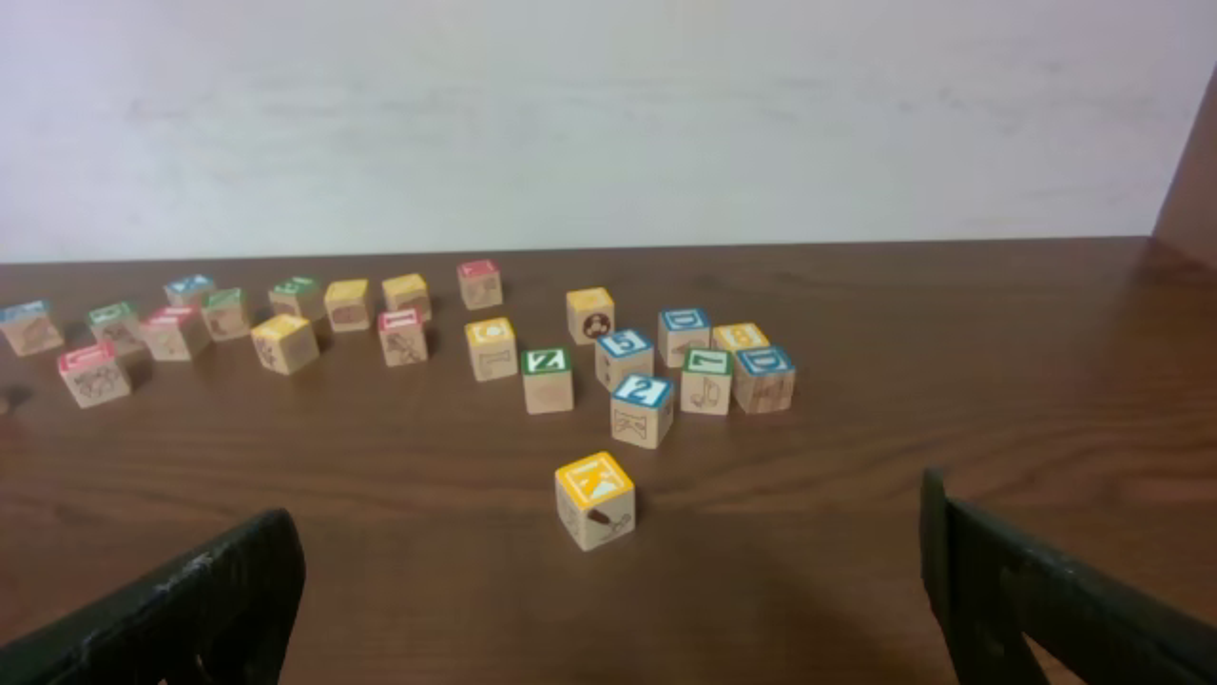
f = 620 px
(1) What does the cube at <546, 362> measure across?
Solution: It's about 0.029 m across.
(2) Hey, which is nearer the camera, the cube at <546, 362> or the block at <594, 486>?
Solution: The block is nearer the lens.
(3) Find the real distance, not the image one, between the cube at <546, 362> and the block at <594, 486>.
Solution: Best guess: 0.113 m.
